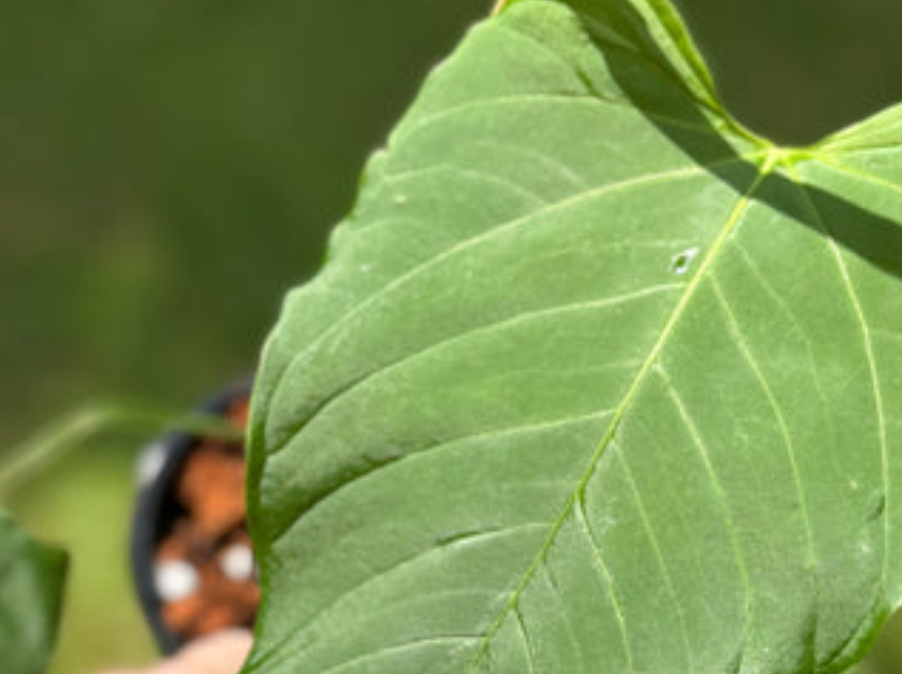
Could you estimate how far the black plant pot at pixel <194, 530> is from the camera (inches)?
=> 41.9 inches
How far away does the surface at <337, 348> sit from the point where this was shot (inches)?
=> 28.9 inches
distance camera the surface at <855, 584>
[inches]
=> 27.6 inches
